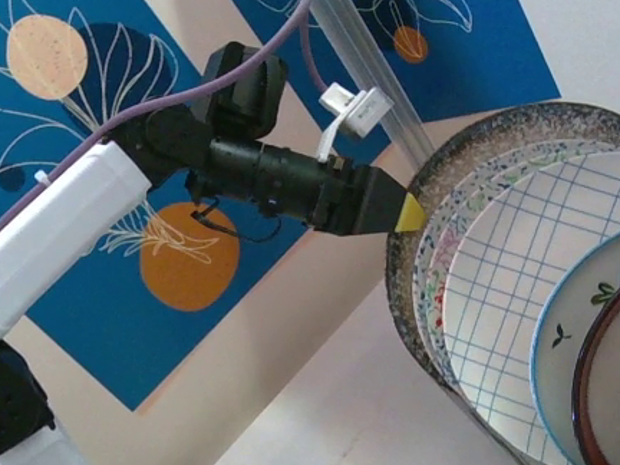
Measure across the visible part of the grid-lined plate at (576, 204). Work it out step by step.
Actual span ≈ 23.3 cm
Edge pixels: (487, 421), (615, 153)
Span in pixels = √((615 − 487)² + (421 − 153)²) = 297 px
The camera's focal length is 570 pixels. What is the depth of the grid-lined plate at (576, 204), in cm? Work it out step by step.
Depth = focal length × actual span / span in pixels = 570 × 23.3 / 297 = 44.7 cm
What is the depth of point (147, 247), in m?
0.815
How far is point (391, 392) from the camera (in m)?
0.716
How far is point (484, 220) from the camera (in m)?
0.450
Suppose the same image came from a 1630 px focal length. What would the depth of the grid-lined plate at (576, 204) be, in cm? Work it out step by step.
Depth = focal length × actual span / span in pixels = 1630 × 23.3 / 297 = 127.9 cm
